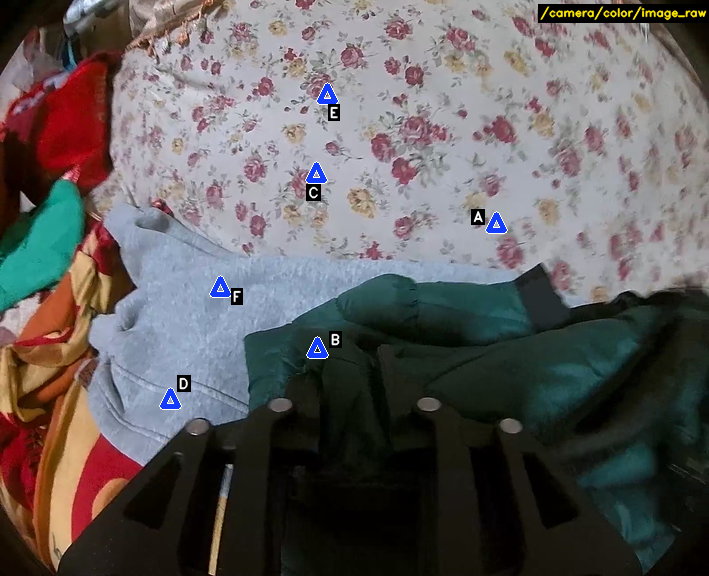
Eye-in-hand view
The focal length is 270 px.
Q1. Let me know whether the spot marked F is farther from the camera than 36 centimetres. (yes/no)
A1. No.

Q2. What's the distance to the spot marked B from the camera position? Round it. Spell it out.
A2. Twelve centimetres.

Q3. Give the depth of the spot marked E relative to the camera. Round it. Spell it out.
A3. Twenty-two centimetres.

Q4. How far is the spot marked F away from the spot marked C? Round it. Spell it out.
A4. Thirteen centimetres.

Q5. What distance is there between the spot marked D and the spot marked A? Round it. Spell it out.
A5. Twenty-nine centimetres.

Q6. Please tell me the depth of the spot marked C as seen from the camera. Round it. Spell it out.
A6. Twenty-four centimetres.

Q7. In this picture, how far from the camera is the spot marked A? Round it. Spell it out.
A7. Twenty-one centimetres.

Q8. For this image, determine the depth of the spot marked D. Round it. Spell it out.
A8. Fifteen centimetres.

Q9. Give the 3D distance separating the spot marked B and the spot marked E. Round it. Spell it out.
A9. Twenty-four centimetres.

